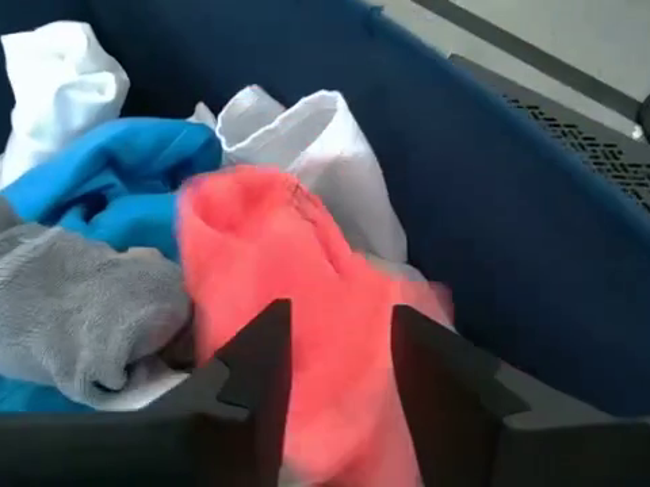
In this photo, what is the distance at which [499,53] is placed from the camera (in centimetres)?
124.7

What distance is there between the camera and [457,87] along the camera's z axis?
141mm

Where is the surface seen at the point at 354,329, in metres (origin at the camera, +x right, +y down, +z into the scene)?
(0.009, 0.026, 0.132)

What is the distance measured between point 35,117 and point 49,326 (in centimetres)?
12.5

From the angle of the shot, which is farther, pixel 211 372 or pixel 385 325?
pixel 385 325

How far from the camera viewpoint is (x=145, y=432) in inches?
1.33

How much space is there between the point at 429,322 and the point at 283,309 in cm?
3.2

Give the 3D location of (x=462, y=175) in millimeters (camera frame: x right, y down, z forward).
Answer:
(48, -24, 158)

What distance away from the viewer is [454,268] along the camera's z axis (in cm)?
18.7

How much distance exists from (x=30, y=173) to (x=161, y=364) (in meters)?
0.109

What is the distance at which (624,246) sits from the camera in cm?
12.5

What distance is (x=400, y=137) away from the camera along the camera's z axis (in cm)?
16.9

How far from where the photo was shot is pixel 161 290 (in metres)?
0.133

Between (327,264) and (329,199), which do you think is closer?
(327,264)

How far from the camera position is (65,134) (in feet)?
0.671

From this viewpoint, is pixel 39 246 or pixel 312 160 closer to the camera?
pixel 39 246

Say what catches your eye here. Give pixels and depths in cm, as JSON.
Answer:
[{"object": "red-pink sock", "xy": [272, 283], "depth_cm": 13.2}, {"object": "grey sock", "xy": [29, 311], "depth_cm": 12.6}]

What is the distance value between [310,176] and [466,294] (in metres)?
0.082
